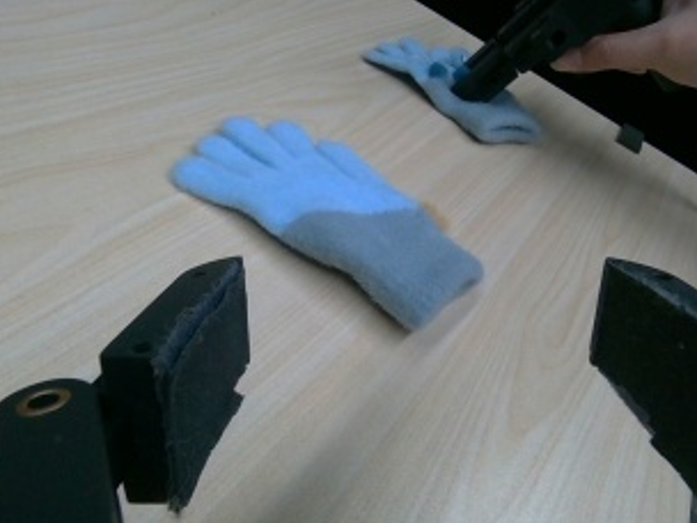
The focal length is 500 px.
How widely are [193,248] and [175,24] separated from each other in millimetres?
179

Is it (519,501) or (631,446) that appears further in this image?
(631,446)

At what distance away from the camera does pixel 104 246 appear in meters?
0.18

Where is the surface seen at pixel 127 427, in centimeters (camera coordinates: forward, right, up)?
(6.8, -2.9, -2.2)

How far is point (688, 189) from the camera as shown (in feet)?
1.24

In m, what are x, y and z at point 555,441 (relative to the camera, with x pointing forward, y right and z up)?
(0.179, 0.077, -0.066)

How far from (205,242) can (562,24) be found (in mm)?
229

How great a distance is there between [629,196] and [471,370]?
8.95 inches

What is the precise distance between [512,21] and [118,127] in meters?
0.25

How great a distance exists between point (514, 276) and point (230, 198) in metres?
0.14

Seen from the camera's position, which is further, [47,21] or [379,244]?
[47,21]

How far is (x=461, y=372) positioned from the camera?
0.19 meters

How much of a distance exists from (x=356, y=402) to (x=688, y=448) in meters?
0.11

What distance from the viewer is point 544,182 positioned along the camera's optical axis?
0.31 meters

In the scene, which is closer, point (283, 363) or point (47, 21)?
point (283, 363)

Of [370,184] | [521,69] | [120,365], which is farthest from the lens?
[521,69]

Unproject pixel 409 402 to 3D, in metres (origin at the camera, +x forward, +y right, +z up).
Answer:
(0.172, 0.021, -0.049)

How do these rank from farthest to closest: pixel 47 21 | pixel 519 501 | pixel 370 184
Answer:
pixel 47 21, pixel 370 184, pixel 519 501

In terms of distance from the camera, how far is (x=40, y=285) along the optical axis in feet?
0.53

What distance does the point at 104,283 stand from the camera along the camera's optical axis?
17.0 centimetres

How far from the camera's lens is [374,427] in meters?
0.16

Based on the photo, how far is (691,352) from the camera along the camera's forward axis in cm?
7.2

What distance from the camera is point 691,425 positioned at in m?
0.07
